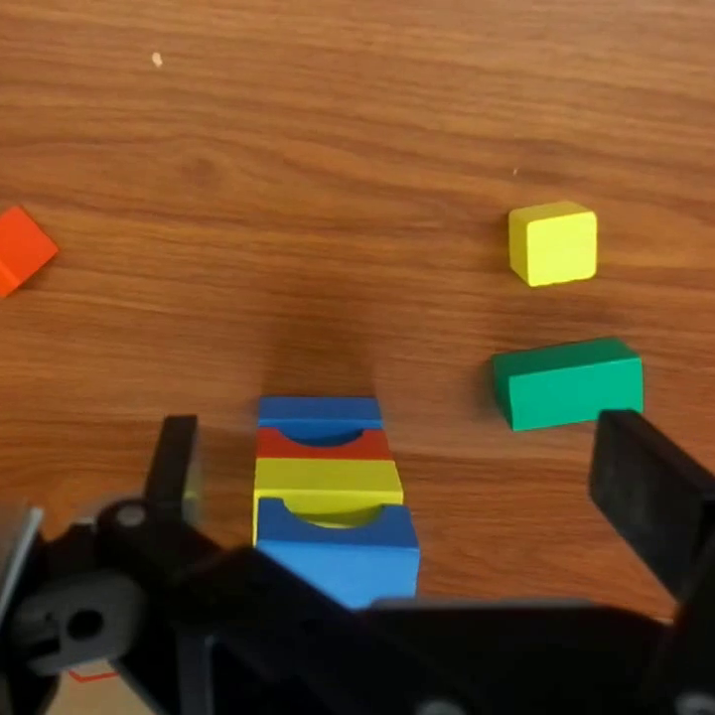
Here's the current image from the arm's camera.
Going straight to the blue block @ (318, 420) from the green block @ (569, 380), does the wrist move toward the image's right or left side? left
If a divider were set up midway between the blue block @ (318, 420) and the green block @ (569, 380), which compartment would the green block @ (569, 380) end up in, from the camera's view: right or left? right
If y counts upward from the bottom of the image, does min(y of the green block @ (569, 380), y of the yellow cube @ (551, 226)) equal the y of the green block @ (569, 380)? yes
